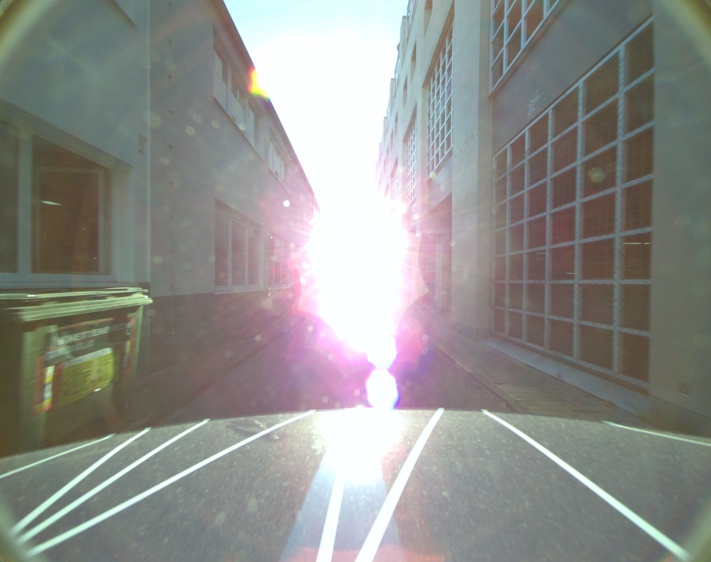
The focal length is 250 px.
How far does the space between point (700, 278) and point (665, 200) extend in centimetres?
78

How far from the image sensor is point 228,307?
5954mm

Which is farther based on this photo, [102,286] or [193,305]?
[193,305]

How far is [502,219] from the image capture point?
6.01 metres

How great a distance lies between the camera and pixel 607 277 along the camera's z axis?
3254mm

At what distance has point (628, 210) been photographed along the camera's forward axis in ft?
9.85

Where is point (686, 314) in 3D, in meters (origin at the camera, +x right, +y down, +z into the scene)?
(2.94, 0.27, 2.23)

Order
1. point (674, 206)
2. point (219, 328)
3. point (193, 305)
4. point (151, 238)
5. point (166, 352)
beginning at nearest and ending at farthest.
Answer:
1. point (674, 206)
2. point (151, 238)
3. point (166, 352)
4. point (193, 305)
5. point (219, 328)

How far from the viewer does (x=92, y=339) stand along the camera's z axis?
2.17 meters

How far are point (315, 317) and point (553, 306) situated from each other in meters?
9.30

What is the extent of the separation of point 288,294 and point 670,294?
34.8ft

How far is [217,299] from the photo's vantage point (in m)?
5.58

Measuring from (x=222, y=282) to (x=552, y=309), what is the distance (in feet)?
22.3

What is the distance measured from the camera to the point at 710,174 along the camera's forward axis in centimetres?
208

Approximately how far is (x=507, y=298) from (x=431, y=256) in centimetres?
875

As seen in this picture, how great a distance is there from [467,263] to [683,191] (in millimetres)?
4321

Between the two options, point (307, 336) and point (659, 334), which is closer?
point (659, 334)

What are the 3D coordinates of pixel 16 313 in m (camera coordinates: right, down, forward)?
(-2.94, 0.26, 2.15)

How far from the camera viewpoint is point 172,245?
4133mm

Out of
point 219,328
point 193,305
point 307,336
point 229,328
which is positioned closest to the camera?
point 193,305

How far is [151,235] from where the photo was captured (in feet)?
12.3

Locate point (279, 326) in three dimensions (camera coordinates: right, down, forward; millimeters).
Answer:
(-2715, 1490, 8807)

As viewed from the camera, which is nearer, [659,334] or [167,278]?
[659,334]
